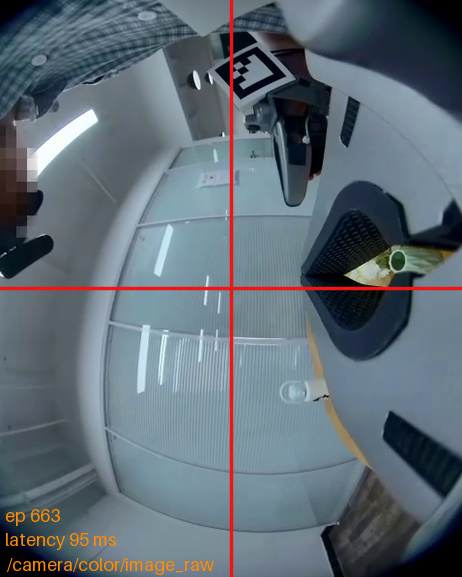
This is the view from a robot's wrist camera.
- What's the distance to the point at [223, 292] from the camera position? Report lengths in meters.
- 1.061 meters
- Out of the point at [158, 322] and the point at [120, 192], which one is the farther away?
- The point at [120, 192]
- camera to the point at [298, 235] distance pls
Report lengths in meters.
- 1.121 meters
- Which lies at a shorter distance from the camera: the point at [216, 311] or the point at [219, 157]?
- The point at [216, 311]
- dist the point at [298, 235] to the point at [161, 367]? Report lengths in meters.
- 1.499 meters
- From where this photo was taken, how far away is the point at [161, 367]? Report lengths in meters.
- 0.948 meters
